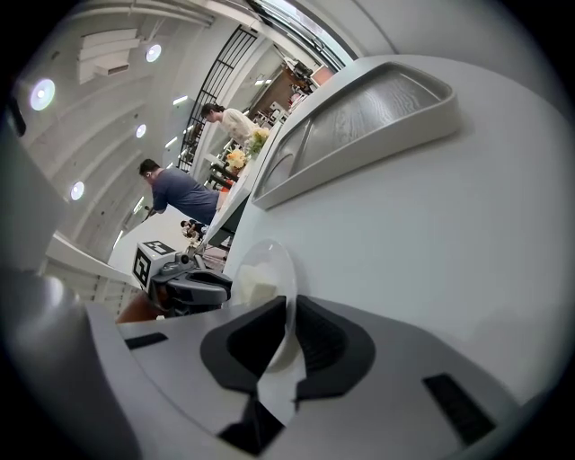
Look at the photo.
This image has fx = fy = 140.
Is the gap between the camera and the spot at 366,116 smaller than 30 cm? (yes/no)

Yes

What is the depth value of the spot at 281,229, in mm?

183

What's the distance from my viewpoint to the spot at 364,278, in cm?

7.8

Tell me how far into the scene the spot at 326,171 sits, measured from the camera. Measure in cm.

12.8

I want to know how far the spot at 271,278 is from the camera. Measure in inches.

5.7

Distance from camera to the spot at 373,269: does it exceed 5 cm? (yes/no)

Yes

